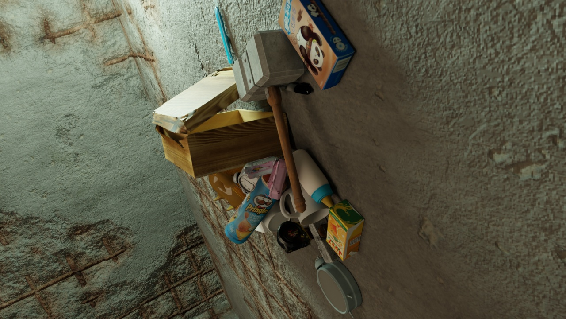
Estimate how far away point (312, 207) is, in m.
0.841
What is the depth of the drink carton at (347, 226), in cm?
82.2
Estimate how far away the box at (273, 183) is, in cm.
90.1
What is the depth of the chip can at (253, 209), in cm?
109.0
